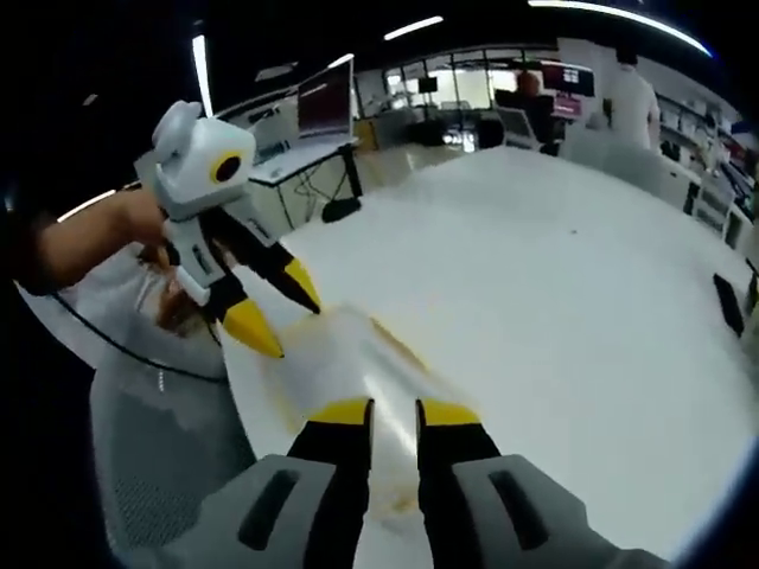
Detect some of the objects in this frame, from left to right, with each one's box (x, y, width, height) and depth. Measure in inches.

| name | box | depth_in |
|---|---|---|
| white desk | [249, 135, 113, 61] | 23.7 |
| clear plastic bag | [263, 307, 201, 224] | 11.0 |
| computer monitor | [298, 60, 54, 79] | 22.4 |
| computer monitor | [419, 77, 19, 17] | 133.7 |
| office chair | [495, 106, 46, 45] | 66.8 |

